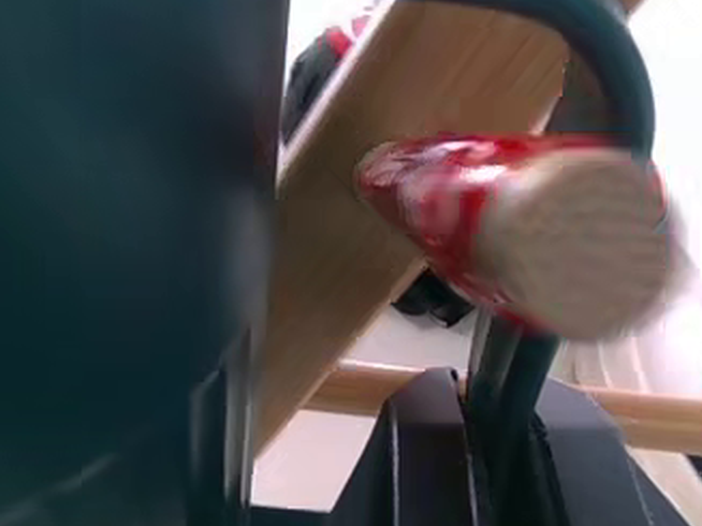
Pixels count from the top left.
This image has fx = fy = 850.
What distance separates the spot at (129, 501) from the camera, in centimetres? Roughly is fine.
8 centimetres
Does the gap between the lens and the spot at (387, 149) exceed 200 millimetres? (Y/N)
N
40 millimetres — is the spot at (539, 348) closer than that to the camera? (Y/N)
N
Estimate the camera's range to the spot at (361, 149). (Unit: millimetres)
104 millimetres
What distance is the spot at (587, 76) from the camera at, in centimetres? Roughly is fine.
7 centimetres
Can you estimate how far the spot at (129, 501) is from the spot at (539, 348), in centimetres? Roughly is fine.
4 centimetres
